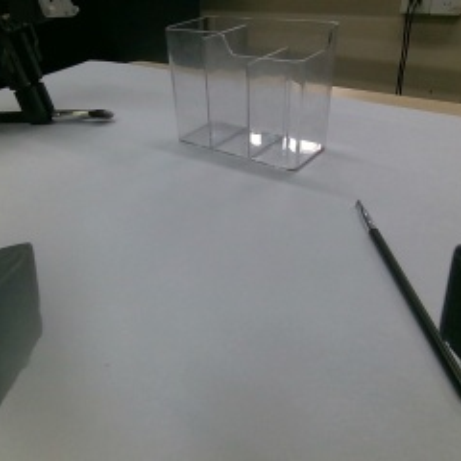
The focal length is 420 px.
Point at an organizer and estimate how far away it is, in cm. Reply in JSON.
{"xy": [250, 64], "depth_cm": 30.3}
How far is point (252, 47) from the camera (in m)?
0.35
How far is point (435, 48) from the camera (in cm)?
133.1
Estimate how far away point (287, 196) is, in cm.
30.3
